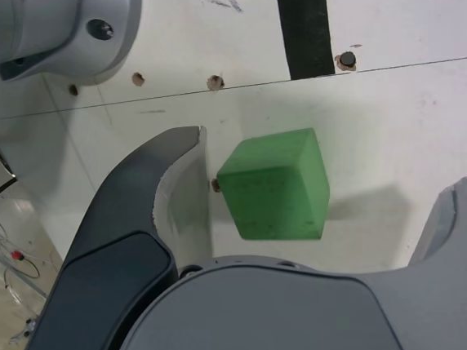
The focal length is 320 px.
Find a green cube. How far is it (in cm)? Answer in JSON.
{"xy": [273, 183], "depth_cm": 14.1}
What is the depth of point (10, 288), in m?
2.78
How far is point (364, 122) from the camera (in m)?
0.15
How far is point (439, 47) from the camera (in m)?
0.12
